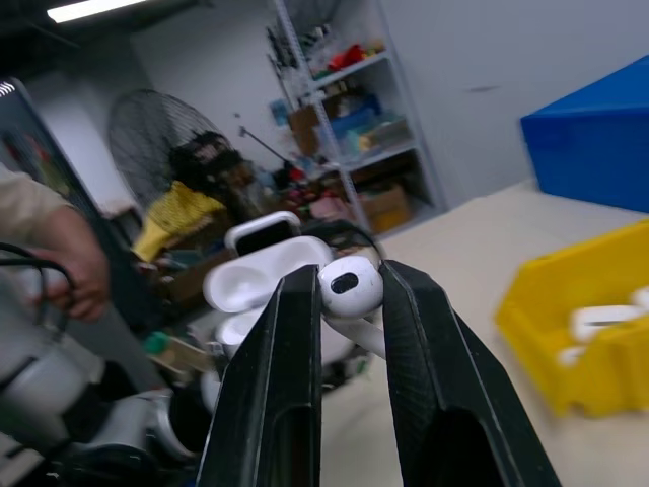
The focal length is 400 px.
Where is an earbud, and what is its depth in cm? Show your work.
Pixel: (350, 281)
Edges: (346, 256), (357, 317)
Size in the image = √((357 - 346)² + (317 - 256)²) = 62 px
Physical size ≈ 1.6 cm
Depth = focal length · physical size / size in the image = 400 · 1.6 / 62 = 10.3 cm
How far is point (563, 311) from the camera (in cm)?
36.9
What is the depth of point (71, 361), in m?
0.317
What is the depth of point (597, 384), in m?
0.279
